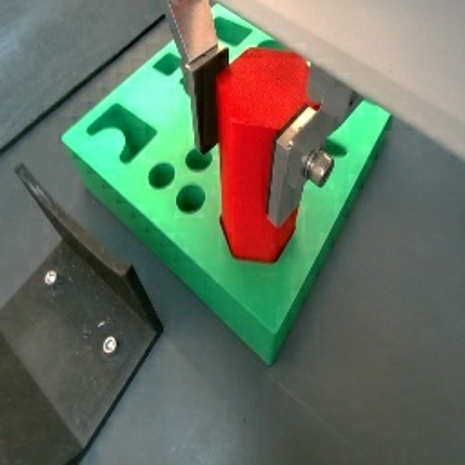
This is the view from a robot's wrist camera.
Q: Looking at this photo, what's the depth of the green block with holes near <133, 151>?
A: ~11.9 inches.
